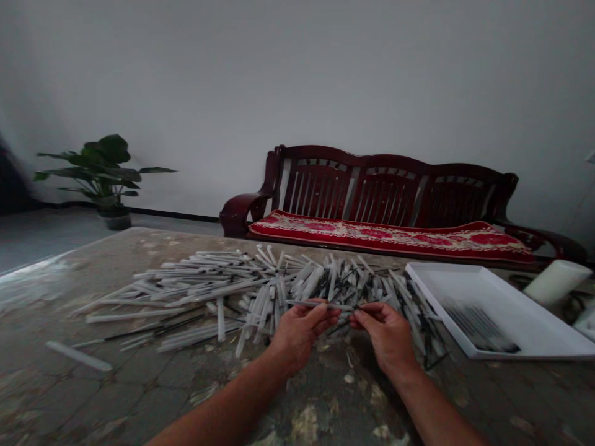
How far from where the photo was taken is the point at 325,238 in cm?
98.9

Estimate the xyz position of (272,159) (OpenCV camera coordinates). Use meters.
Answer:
(-0.164, -0.573, 1.350)

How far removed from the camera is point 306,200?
143.9cm

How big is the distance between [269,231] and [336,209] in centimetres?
59.6

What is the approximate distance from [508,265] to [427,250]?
0.417 metres

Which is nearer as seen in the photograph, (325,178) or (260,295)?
(260,295)

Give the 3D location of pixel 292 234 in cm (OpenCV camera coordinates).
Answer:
(-1.9, 7.9, 101.5)

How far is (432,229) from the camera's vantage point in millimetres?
1352

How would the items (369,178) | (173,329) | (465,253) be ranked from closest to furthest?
(173,329) < (465,253) < (369,178)

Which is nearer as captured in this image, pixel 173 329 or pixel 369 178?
pixel 173 329

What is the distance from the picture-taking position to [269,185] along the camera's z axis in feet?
4.704

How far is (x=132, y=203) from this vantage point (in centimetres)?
163.5

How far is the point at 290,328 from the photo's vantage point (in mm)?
304

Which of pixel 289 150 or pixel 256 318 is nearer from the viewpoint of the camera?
pixel 256 318

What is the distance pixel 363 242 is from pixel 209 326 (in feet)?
2.479

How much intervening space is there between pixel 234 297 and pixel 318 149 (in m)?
1.278

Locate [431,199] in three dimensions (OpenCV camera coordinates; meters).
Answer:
(1.012, -0.239, 1.342)

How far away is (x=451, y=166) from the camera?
1225 millimetres

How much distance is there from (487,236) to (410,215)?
0.503 metres

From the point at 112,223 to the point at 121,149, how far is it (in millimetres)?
726

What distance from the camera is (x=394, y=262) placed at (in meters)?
0.613

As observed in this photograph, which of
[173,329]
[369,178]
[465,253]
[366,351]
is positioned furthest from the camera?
[369,178]

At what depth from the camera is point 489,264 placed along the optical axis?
0.849m
